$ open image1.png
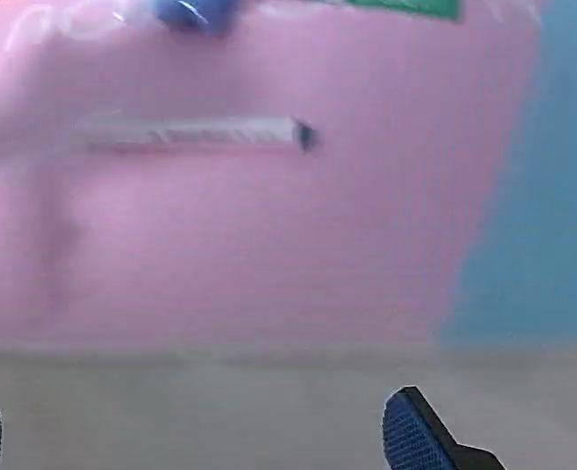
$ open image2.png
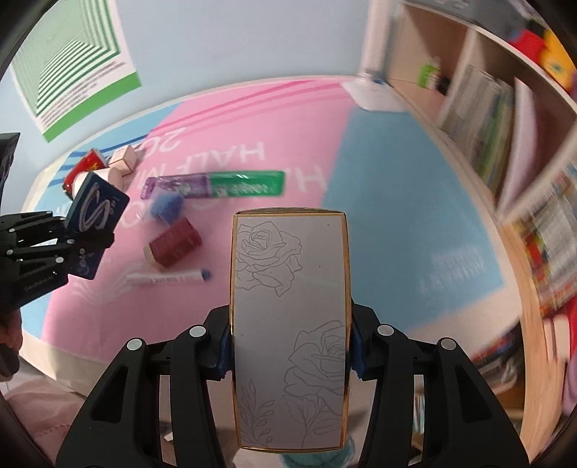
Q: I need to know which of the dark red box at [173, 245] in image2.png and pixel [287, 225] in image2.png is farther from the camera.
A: the dark red box at [173, 245] in image2.png
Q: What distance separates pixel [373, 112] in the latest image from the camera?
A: about 38.7cm
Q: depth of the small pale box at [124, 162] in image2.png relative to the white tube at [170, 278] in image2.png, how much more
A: about 6.3cm
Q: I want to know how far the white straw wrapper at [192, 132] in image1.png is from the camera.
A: about 27.8cm
